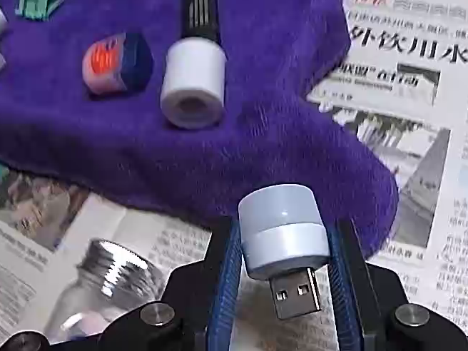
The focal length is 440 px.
The width across the white charger at pixel (282, 227) works out to 22 millimetres.
In the comparison between the white cylinder at pixel (195, 63) and the white charger at pixel (282, 227), the closer to the camera is the white charger.
The distance separating the white cylinder at pixel (195, 63) and the white charger at pixel (282, 227) is roughly 104 millimetres.
